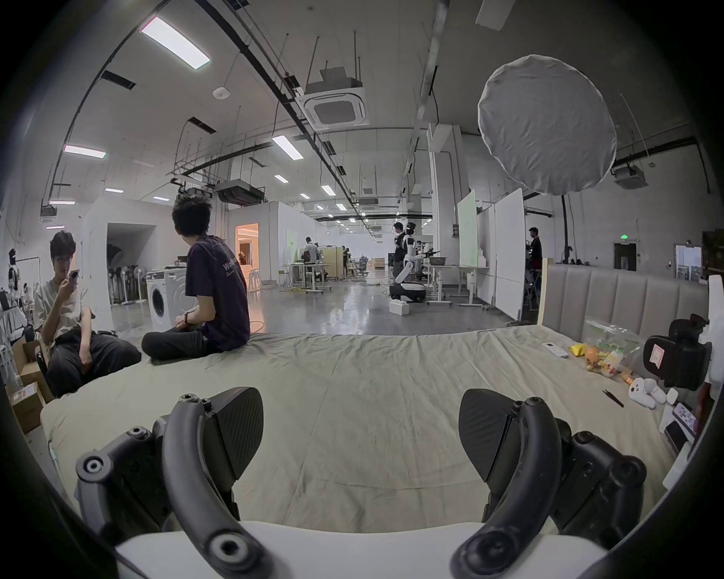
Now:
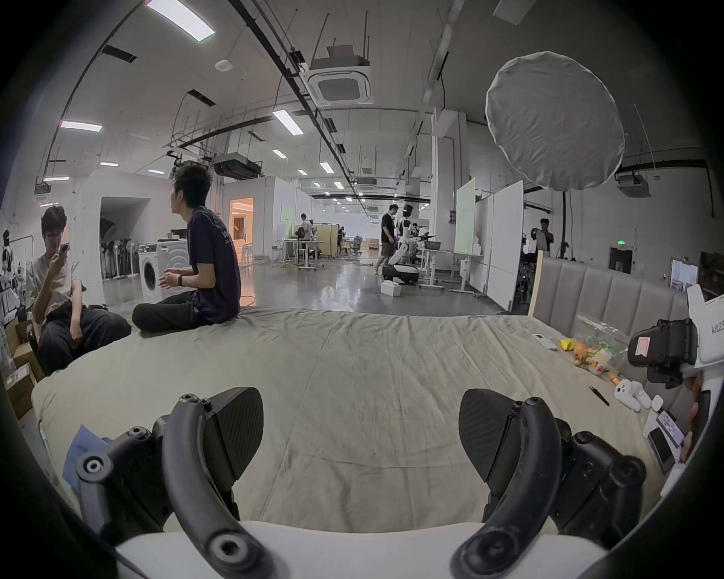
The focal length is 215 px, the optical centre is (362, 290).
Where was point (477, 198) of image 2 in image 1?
[478, 210]
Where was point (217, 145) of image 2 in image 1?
[220, 172]
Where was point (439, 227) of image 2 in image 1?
[442, 242]
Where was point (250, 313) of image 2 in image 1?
[259, 340]
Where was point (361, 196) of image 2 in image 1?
[364, 216]
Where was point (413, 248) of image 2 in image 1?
[419, 265]
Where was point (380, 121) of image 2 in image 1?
[377, 141]
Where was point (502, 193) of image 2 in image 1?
[502, 203]
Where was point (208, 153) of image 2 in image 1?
[212, 181]
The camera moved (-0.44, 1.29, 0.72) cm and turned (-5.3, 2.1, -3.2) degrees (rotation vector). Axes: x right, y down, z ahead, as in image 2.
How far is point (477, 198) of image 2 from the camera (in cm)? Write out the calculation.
In image 1: (478, 210)
Lens distortion: too large to triangulate
Depth by eye ≈ 360.8 cm
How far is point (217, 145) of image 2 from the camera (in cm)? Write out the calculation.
In image 1: (220, 172)
Lens distortion: too large to triangulate
Depth by eye ≈ 480.2 cm
